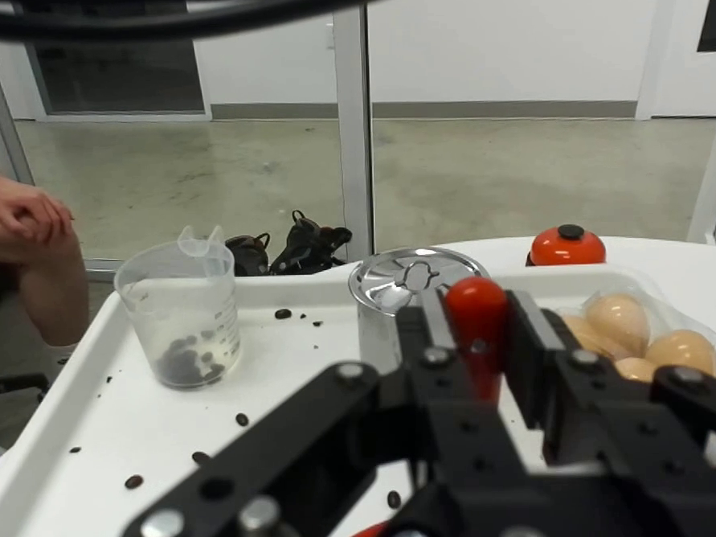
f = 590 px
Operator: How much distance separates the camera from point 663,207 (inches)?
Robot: 89.6 inches
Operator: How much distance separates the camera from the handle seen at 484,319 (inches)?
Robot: 6.3 inches
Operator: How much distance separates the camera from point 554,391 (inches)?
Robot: 5.1 inches
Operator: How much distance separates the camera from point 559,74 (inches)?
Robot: 120.3 inches
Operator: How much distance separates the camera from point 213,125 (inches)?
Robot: 127.2 inches
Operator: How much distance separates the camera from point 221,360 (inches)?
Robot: 16.6 inches
